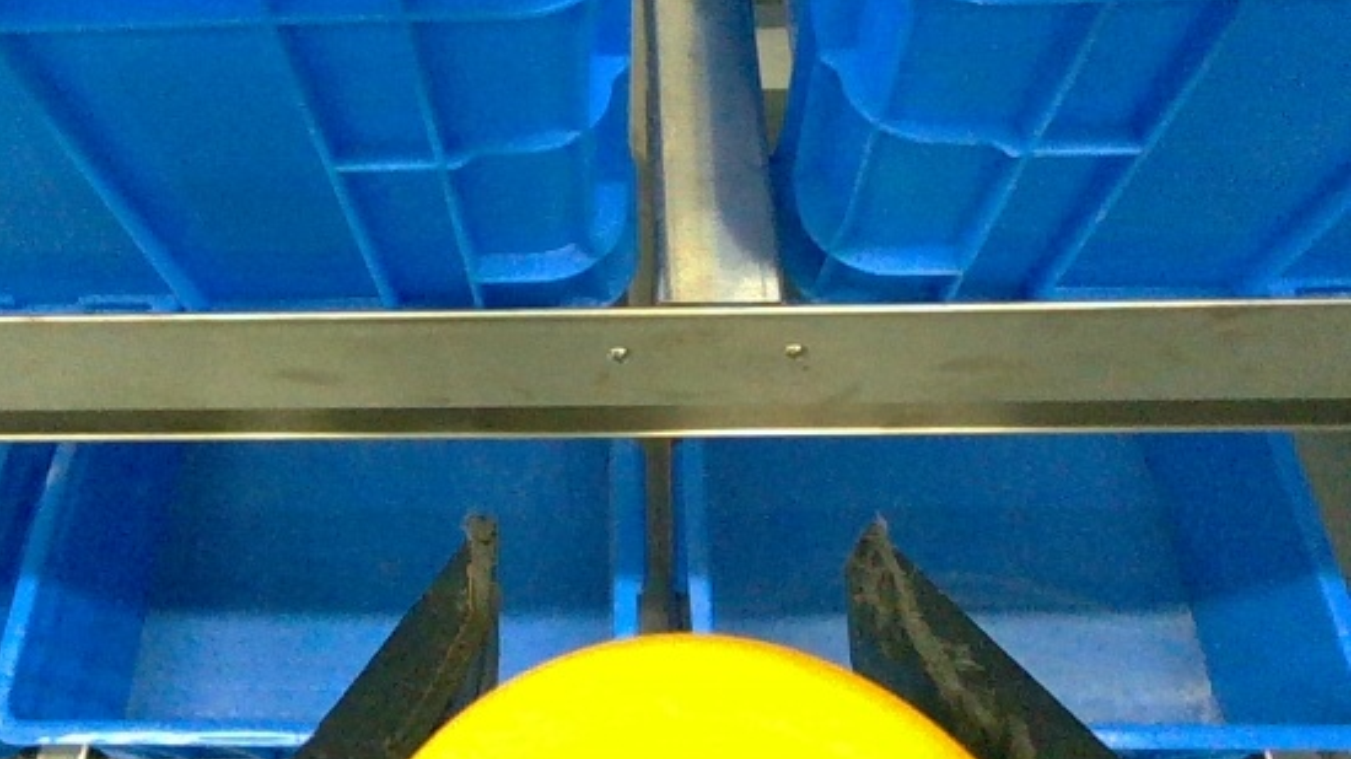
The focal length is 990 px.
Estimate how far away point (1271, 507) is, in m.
0.691
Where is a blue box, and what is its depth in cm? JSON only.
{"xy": [212, 585], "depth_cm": 81.2}
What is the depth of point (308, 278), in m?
0.289
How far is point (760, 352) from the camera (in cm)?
31.2
